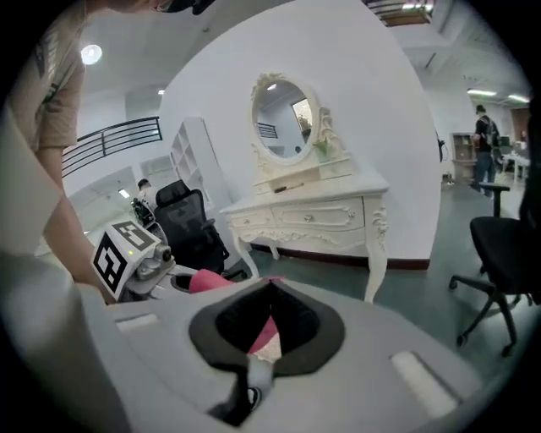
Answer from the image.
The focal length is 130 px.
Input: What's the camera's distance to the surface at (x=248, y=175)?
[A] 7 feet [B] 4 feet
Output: [B] 4 feet
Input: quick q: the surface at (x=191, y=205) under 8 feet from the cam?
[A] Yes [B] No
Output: [A] Yes
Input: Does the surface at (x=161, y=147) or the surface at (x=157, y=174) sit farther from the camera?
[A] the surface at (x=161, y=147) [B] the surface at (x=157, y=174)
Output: [B] the surface at (x=157, y=174)
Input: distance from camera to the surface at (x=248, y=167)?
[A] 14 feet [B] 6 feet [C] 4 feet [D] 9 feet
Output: [C] 4 feet
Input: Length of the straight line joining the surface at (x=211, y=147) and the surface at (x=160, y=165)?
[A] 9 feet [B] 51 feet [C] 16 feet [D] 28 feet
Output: [A] 9 feet
